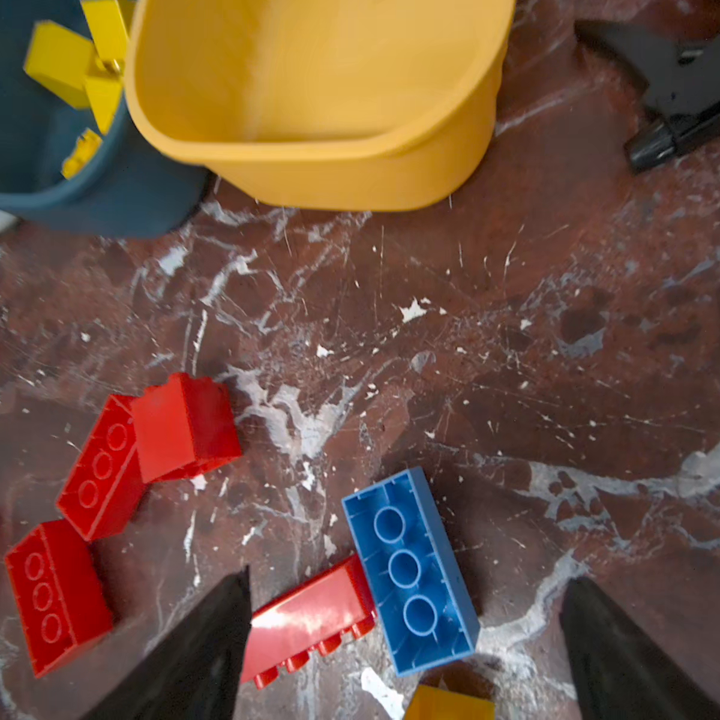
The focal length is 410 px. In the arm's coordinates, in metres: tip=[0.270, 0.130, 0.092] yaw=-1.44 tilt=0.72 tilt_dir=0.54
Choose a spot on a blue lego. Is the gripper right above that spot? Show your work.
Blue lego: at (425, 606)
Spot straight below the gripper: (461, 525)
Gap right in the image ≈ -0.011 m
Gap up in the image ≈ -0.026 m
Image right, in the arm's axes = (cos(yaw), sin(yaw)) = (cos(-1.44), sin(-1.44)) = (0.130, -0.991)
Image up, in the arm's axes = (-sin(yaw), cos(yaw)) = (0.991, 0.130)
Move = gap right × image right + gap up × image up = -0.011 × (0.130, -0.991) + (-0.026) × (0.991, 0.130) = (-0.027, 0.008) m
Goal = tip + move = (0.270, 0.130) + (-0.027, 0.008) = (0.243, 0.138) m
Length of the move = √((-0.027)² + 0.008²) = 0.028 m
Lined up (within 0.02 m)? 0.028 ≥ 0.02, so no
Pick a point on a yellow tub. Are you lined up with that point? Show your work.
Yellow tub: at (329, 101)
Spot straight below the gripper: (461, 525)
Gap right in the image ≈ -0.063 m
Gap up in the image ≈ 0.202 m
Image right, in the arm's axes = (cos(yaw), sin(yaw)) = (cos(-1.44), sin(-1.44)) = (0.130, -0.991)
Image up, in the arm's axes = (-sin(yaw), cos(yaw)) = (0.991, 0.130)
Move = gap right × image right + gap up × image up = -0.063 × (0.130, -0.991) + 0.202 × (0.991, 0.130) = (0.192, 0.089) m
Goal = tip + move = (0.270, 0.130) + (0.192, 0.089) = (0.462, 0.219) m
Length of the move = √(0.192² + 0.089²) = 0.212 m
Lined up (within 0.02 m)? 0.212 ≥ 0.02, so no
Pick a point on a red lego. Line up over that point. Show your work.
Red lego: at (65, 616)
Spot straight below the gripper: (461, 525)
Gap right in the image ≈ -0.202 m
Gap up in the image ≈ -0.049 m
Image right, in the arm's axes = (cos(yaw), sin(yaw)) = (cos(-1.44), sin(-1.44)) = (0.130, -0.991)
Image up, in the arm's axes = (-sin(yaw), cos(yaw)) = (0.991, 0.130)
Move = gap right × image right + gap up × image up = -0.202 × (0.130, -0.991) + (-0.049) × (0.991, 0.130) = (-0.075, 0.194) m
Goal = tip + move = (0.270, 0.130) + (-0.075, 0.194) = (0.195, 0.324) m
Length of the move = √((-0.075)² + 0.194²) = 0.208 m
Lined up to begin with (within 0.02 m)? 0.208 ≥ 0.02, so no
